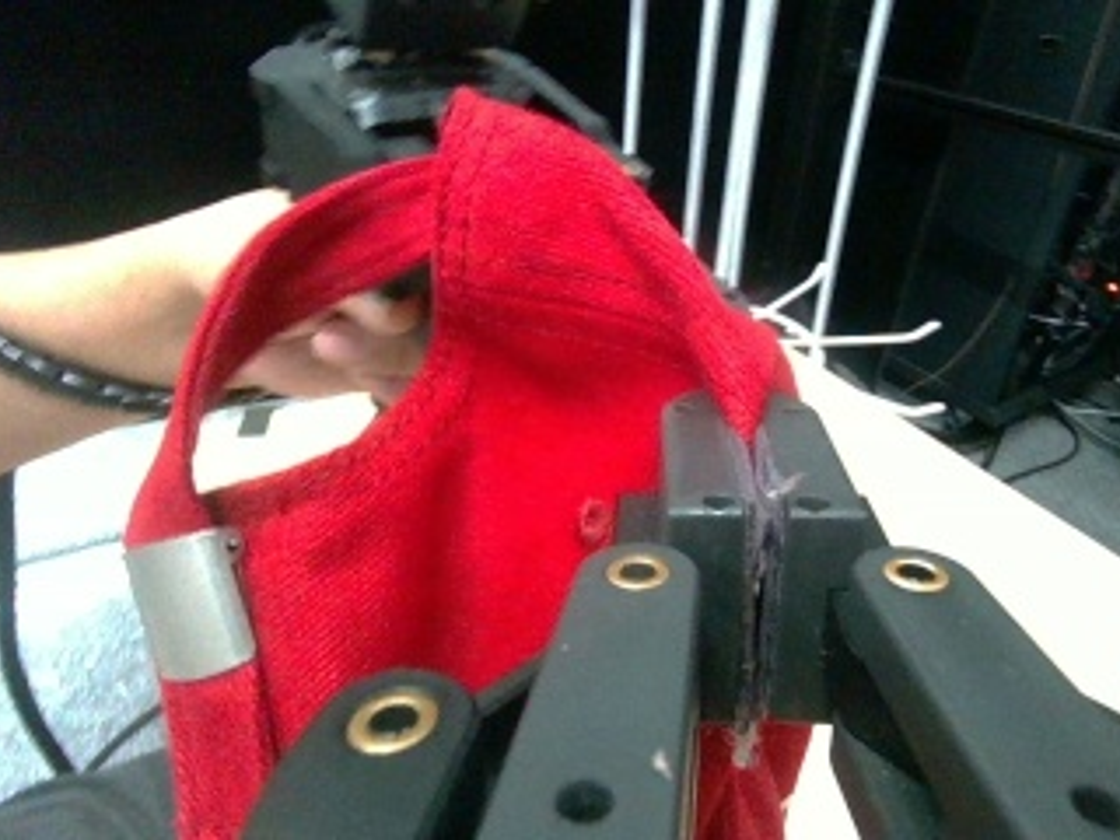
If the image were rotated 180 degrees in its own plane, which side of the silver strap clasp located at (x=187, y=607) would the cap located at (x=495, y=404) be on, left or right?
Left.
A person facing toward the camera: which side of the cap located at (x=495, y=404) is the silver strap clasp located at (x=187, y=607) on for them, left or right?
Right.
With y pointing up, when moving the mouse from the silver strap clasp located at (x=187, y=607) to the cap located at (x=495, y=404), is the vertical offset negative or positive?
Positive.
